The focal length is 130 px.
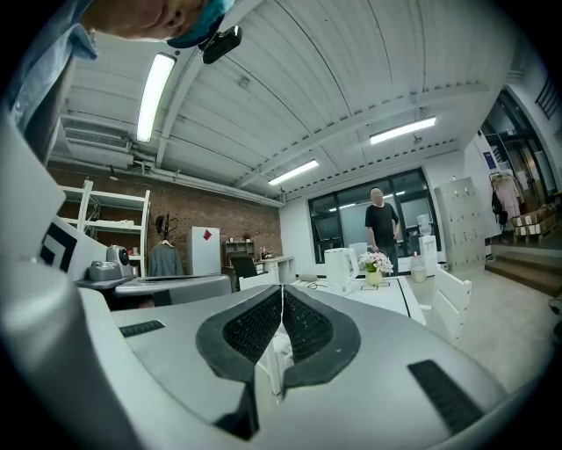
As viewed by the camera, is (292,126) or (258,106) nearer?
(258,106)

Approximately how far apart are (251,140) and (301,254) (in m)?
3.541

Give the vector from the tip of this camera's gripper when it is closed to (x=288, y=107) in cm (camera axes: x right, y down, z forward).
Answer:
(8.5, -162.9, 141.0)

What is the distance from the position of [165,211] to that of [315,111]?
10.452 feet

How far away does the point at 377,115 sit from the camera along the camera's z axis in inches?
54.13

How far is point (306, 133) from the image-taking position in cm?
202.0

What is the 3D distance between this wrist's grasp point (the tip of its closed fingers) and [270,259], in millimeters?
3643

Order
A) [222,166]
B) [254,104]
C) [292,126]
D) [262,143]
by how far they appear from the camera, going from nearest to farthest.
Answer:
[254,104] < [292,126] < [262,143] < [222,166]

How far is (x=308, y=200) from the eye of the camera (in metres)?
4.496

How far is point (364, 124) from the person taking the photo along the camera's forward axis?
5.123 ft

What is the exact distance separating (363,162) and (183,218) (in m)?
4.410

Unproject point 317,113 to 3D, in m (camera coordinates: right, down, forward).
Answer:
(0.514, -1.597, 1.630)

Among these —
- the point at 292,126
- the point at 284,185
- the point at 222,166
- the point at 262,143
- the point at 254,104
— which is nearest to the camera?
the point at 254,104

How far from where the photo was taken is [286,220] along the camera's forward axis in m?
4.748

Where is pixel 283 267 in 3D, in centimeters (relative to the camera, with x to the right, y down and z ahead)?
(1.0, 146.3, 403.2)

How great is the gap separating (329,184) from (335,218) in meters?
1.067

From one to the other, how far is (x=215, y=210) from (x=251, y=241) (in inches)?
49.29

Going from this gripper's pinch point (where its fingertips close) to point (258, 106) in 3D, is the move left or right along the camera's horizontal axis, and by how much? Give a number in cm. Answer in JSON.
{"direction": "left", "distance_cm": 32.1}

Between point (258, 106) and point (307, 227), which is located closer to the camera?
point (258, 106)

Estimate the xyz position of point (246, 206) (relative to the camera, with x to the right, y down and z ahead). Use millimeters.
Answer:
(-1067, -411, 3786)

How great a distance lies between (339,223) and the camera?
3840mm

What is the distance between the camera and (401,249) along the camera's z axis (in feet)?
8.980

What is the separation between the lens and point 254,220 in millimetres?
3932

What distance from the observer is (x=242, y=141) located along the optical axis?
6.787 feet

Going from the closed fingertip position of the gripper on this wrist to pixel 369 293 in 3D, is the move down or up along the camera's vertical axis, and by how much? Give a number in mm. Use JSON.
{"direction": "down", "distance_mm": 339}

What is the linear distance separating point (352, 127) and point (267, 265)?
3409mm
